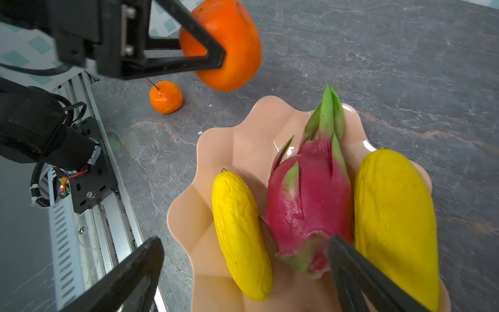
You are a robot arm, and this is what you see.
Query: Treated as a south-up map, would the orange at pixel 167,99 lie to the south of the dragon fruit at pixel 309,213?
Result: Yes.
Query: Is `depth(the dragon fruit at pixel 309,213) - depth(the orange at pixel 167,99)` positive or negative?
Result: Negative.
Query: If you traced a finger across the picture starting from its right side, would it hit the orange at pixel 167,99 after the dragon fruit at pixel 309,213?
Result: Yes.
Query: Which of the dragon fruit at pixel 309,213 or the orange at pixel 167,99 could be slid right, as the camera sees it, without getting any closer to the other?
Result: The dragon fruit.
